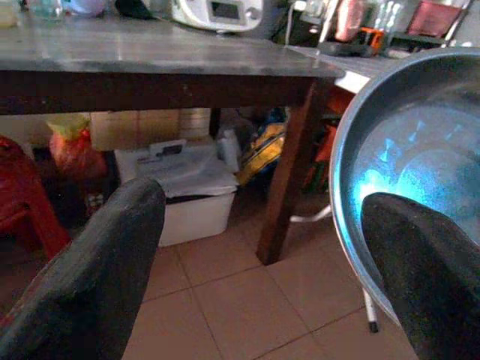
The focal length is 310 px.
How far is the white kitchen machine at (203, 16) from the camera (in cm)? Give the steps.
Actual size ≈ 27.6 cm
Opposite edges: (172, 16), (261, 16)
Size in pixels = 261 − 172 = 89 px
Distance = focal length × actual size ÷ size in pixels = 310 × 27.6 ÷ 89 = 96.1 cm
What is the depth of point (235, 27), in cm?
90.3
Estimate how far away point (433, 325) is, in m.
0.068
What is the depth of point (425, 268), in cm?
7.0
